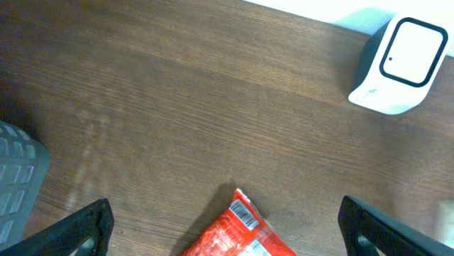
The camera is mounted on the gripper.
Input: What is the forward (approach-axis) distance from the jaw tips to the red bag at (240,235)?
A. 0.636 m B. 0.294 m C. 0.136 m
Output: C. 0.136 m
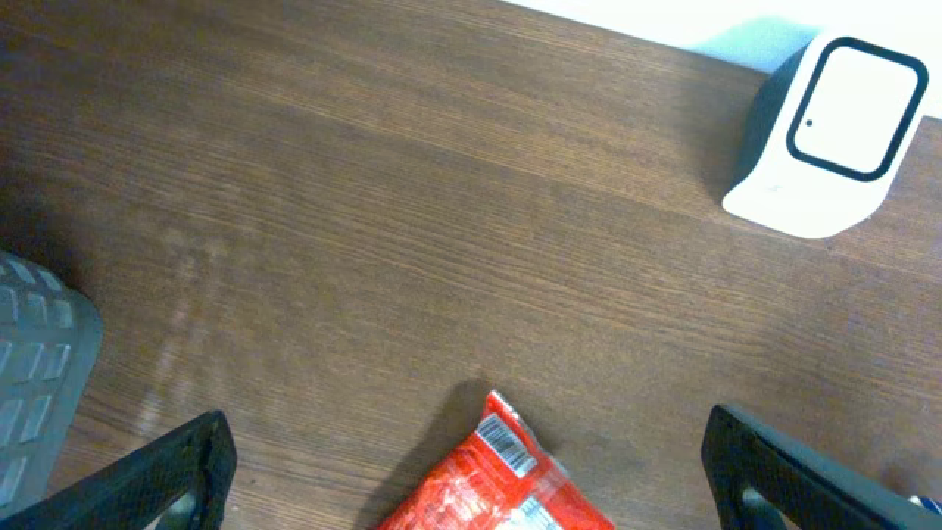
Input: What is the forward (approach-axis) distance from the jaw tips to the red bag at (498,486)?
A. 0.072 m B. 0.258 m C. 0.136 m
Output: C. 0.136 m
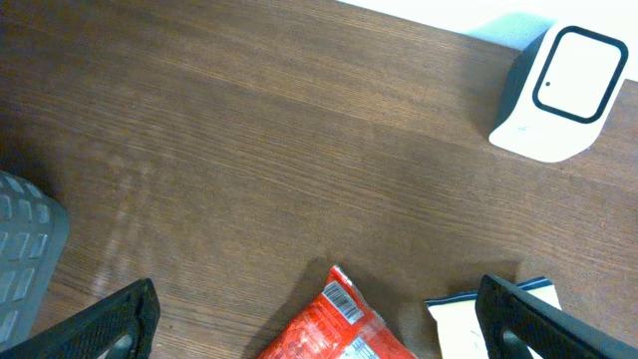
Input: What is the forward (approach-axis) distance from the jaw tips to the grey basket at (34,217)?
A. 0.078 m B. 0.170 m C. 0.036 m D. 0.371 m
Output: B. 0.170 m
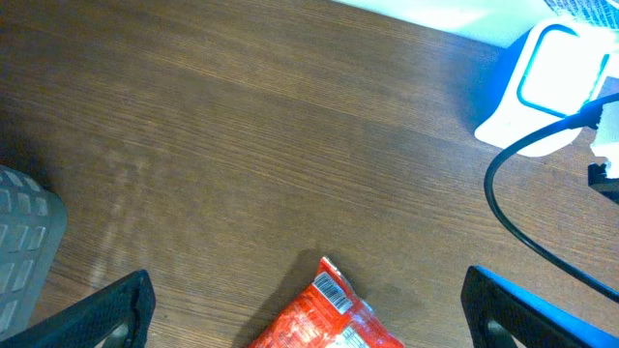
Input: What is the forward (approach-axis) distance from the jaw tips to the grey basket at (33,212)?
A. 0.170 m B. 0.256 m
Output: A. 0.170 m
